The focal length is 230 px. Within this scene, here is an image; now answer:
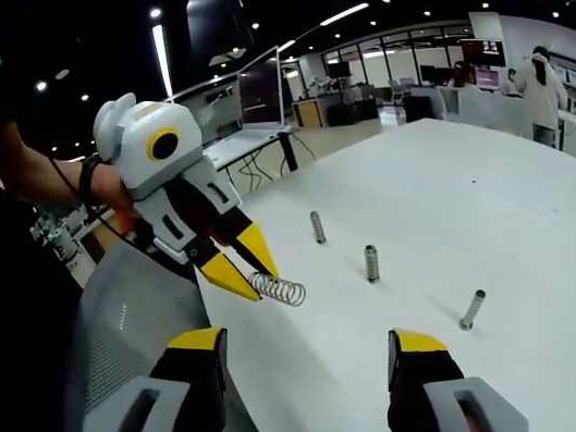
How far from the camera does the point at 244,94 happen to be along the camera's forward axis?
0.770 metres

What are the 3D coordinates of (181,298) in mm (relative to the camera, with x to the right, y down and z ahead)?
(-183, 136, 343)

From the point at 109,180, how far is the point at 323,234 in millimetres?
326

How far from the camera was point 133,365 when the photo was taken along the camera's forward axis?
6.95 inches

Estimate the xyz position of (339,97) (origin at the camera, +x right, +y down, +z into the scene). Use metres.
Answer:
(1.152, -2.814, 4.831)

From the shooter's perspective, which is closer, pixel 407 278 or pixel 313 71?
pixel 407 278

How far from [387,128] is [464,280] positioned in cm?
435.4

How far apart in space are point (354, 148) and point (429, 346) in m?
0.793

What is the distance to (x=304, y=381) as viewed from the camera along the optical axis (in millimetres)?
197

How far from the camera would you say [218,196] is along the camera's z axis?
19.5 cm

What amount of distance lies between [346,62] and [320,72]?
122.9cm

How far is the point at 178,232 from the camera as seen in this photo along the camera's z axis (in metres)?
0.168

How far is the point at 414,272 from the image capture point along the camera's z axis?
0.270 metres

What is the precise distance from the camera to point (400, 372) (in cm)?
6.4

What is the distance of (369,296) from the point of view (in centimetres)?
26.6

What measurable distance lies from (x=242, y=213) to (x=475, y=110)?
1.305 meters

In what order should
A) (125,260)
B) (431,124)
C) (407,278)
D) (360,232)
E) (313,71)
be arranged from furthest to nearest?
(313,71), (431,124), (360,232), (125,260), (407,278)

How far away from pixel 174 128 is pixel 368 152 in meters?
0.668

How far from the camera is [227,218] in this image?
184mm

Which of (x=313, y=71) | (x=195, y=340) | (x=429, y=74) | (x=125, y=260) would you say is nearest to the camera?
(x=195, y=340)

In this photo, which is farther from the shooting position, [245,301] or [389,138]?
[389,138]

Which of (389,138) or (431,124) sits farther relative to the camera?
(431,124)

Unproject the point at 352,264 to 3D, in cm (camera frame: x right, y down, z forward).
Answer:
(9.4, 7.1, 32.3)
